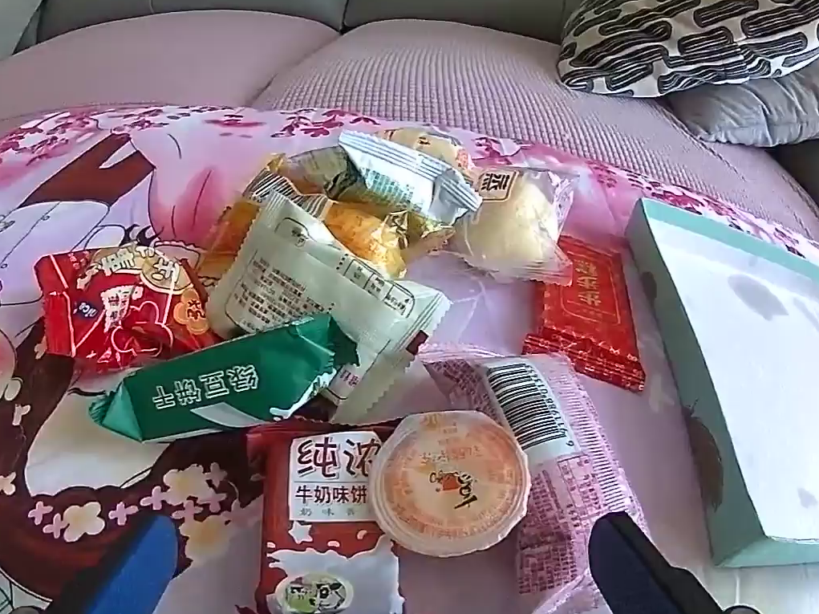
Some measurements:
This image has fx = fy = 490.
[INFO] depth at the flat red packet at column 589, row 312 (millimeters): 223
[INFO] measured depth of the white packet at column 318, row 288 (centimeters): 17.9
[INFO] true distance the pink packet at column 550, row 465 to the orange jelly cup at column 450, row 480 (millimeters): 31
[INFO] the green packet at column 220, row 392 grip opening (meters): 0.026
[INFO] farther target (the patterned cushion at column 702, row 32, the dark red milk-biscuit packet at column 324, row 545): patterned cushion
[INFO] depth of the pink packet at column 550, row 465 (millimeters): 140
